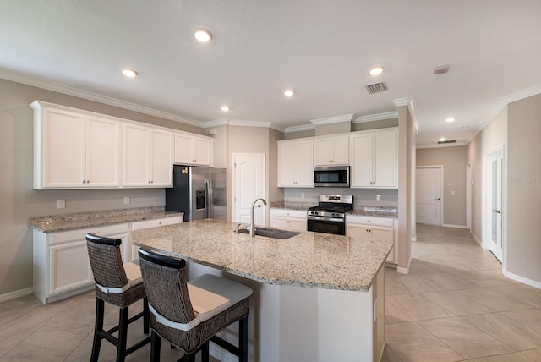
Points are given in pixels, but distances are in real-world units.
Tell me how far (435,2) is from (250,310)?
2.53 metres

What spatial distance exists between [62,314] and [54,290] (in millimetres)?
346

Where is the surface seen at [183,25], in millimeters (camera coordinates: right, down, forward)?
(-706, -1251, 1914)

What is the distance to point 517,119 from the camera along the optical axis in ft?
11.2

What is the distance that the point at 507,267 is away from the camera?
3584 mm

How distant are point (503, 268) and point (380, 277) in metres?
3.41

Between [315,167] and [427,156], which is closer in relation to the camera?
[315,167]

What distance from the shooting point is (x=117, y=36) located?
81.2 inches

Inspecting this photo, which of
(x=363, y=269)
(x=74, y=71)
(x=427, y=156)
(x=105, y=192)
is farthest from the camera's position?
(x=427, y=156)

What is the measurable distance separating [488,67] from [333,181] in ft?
8.49

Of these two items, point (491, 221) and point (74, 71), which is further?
point (491, 221)

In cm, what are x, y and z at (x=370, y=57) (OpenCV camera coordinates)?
(101, -124, 240)

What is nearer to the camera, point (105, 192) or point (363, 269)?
point (363, 269)

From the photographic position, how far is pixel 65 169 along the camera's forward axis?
2979 millimetres

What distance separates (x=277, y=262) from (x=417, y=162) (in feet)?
26.3

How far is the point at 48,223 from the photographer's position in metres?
2.95

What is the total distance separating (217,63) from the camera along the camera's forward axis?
2.55 meters

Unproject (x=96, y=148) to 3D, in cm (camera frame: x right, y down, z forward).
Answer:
(-238, -45, 325)

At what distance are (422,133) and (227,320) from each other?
6.43 m

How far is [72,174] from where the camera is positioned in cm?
303

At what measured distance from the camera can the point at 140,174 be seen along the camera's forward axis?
375 cm

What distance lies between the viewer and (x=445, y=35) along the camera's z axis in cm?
200

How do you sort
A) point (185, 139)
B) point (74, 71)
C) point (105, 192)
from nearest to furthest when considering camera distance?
point (74, 71)
point (105, 192)
point (185, 139)
